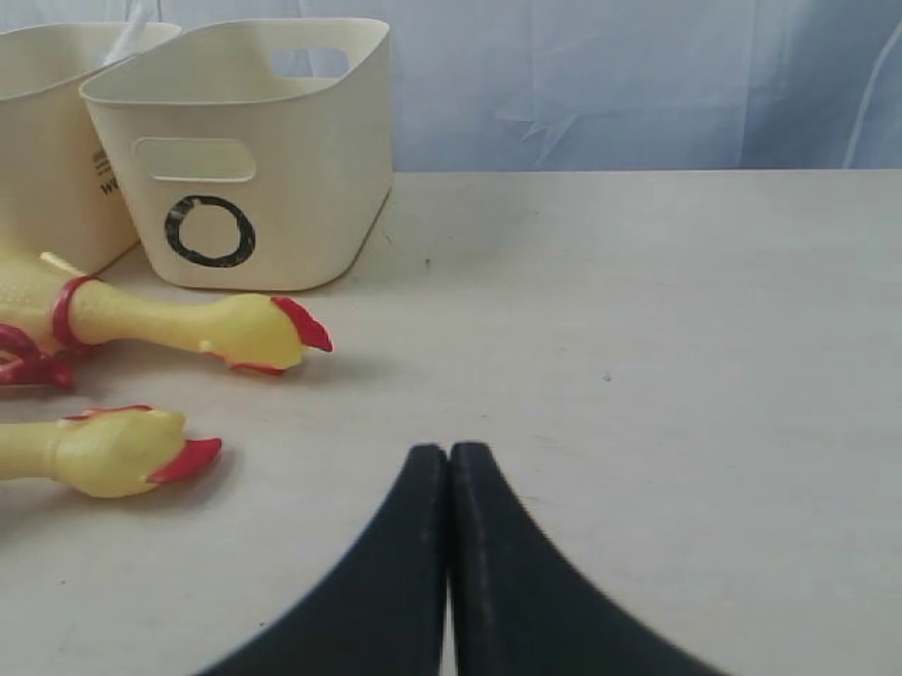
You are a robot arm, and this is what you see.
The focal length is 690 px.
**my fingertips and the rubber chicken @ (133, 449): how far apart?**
275 millimetres

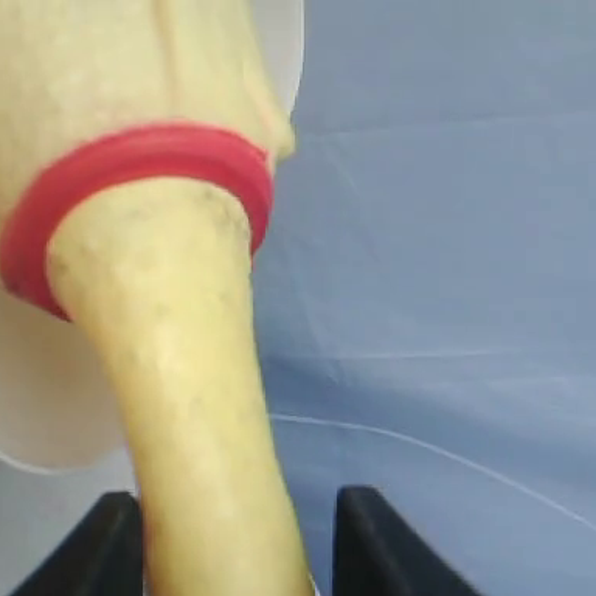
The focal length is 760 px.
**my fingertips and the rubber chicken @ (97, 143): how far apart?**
65 millimetres

